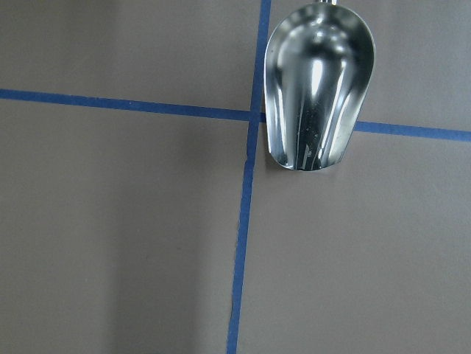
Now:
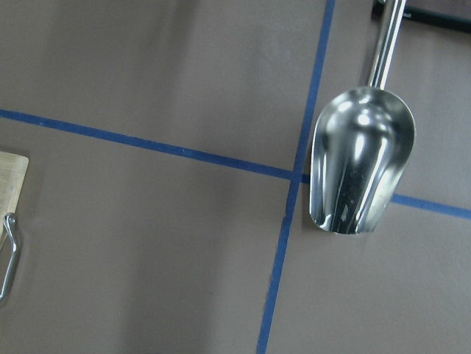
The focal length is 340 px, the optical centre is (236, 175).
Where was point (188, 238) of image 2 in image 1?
[149, 196]
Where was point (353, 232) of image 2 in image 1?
[318, 167]
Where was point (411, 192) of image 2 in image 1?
[379, 118]
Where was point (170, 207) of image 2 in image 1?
[125, 166]
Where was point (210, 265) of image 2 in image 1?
[175, 221]
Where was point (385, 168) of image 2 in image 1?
[347, 93]
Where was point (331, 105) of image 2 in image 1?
[280, 32]
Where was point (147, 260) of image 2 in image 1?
[109, 223]
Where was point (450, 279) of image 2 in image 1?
[426, 205]
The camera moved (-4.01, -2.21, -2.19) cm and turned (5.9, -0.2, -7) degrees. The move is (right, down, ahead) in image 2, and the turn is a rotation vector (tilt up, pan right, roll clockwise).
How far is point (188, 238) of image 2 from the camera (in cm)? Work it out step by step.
In image 1: (149, 196)
Lens distortion: small
Without the rotation = (149, 196) rotated by (-5.9, 0.2, 7) degrees = (145, 221)
Disparity in x = 145 − 188 = -43 px
Pixels from centre = 145 − 236 = -91 px
Depth = (focal length × move right − pixels from centre × move ahead) / disparity = (340 × (-4.01) − (-91) × (-2.19)) / (-43) = (-1363.4 − 199.29) / (-43) = -1562.69 / (-43) = 36.3 cm
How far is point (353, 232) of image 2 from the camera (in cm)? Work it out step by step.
In image 1: (318, 167)
Lens distortion: small
Without the rotation = (318, 167) rotated by (-5.9, 0.2, 7) degrees = (318, 212)
Disparity in x = 318 − 353 = -35 px
Pixels from centre = 318 − 236 = 82 px
Depth = (focal length × move right − pixels from centre × move ahead) / disparity = (340 × (-4.01) − 82 × (-2.19)) / (-35) = (-1363.4 − (-179.58)) / (-35) = -1183.82 / (-35) = 33.8 cm
